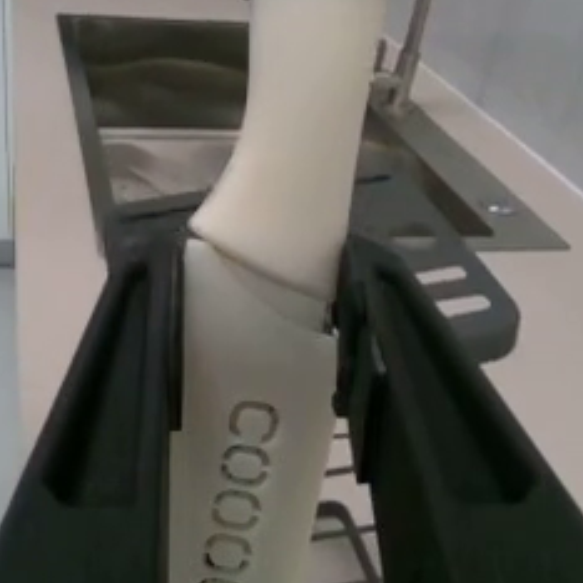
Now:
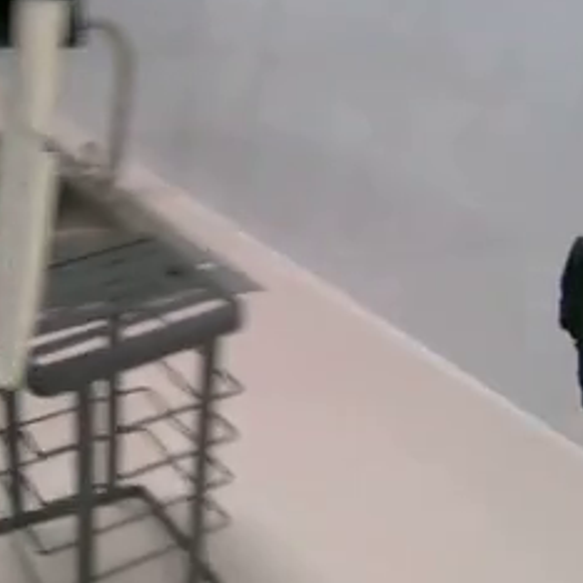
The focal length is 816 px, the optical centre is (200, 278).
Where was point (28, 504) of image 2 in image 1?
hidden
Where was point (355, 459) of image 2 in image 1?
out of view
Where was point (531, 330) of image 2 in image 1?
out of view
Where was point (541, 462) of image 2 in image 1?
out of view
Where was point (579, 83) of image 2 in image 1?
out of view
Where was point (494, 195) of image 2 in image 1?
out of view
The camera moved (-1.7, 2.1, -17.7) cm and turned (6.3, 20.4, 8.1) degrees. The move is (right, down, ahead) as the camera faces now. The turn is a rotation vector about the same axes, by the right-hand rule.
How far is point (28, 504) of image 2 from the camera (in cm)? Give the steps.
Same point in image 1: hidden, so can't triangulate
Depth: about 53.1 cm
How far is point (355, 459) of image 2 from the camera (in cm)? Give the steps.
Same point in image 1: out of view, so can't triangulate
Depth: about 60.8 cm
